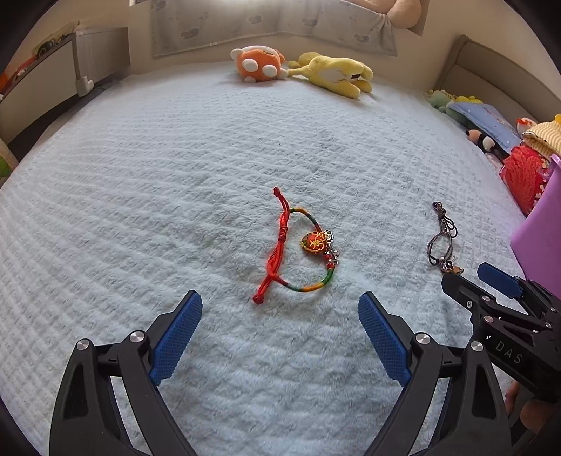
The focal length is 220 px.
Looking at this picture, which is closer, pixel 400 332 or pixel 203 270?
pixel 400 332

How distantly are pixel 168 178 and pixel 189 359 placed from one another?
0.530 feet

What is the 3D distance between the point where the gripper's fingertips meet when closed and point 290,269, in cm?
1.9

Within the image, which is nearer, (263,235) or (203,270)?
(203,270)

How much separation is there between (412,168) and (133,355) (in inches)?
13.67

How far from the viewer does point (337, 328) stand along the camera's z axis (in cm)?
12.1

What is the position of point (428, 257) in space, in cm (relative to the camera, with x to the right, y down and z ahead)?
(13.6, 2.0, 16.3)

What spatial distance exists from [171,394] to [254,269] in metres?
0.098

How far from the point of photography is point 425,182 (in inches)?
9.62

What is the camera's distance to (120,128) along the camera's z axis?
25.2 centimetres

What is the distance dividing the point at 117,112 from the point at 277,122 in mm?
353

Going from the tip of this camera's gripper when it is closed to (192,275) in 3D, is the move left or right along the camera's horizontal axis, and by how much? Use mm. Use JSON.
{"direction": "left", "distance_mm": 58}

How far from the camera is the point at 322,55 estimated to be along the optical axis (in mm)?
731

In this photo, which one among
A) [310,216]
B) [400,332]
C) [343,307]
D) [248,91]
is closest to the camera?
[400,332]

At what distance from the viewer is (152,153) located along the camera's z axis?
0.209 meters

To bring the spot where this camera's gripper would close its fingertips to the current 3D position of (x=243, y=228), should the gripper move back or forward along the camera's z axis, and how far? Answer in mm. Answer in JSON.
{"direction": "forward", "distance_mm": 28}

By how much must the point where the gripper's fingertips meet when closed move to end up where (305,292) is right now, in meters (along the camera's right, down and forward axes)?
(0.016, 0.002, 0.004)

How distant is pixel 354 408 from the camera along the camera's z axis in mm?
91

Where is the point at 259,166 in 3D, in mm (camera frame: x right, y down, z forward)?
(-22, -68, 208)

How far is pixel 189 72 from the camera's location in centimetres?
49.9

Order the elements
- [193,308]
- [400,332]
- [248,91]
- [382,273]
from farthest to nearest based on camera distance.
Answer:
[248,91]
[382,273]
[193,308]
[400,332]

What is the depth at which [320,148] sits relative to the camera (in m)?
0.245

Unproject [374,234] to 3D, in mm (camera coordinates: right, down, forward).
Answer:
(81, -1, 173)

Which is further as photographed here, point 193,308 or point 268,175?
point 268,175

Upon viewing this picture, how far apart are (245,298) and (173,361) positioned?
0.064 meters

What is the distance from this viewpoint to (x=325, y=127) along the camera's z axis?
0.936ft

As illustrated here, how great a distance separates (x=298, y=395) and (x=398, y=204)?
0.654ft
